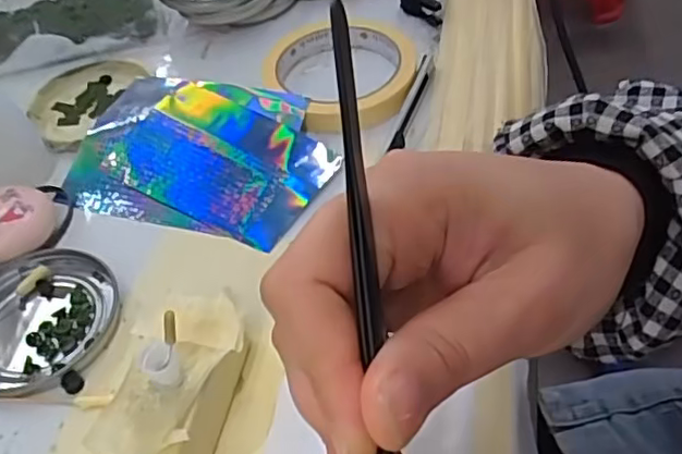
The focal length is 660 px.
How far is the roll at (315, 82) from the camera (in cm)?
41.9
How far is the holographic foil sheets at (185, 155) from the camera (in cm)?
38.2
